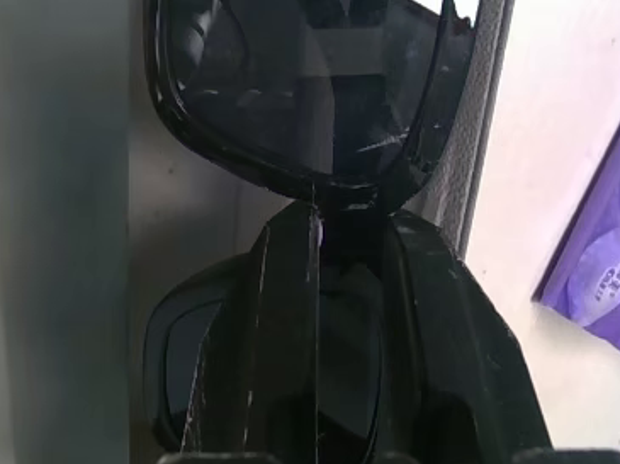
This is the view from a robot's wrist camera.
What's the depth of the point at column 123, row 45 in this frame?
=> 109 millimetres.
Could you estimate how far the black sunglasses located at column 311, row 21 is from the camera?
=> 109 millimetres.
Verify: the point at column 253, row 29 has smaller depth from the camera than the point at column 508, row 434.
=> No.
Which lies at a shorter distance from the camera: the point at column 466, row 104 or the point at column 462, row 395?
=> The point at column 462, row 395.
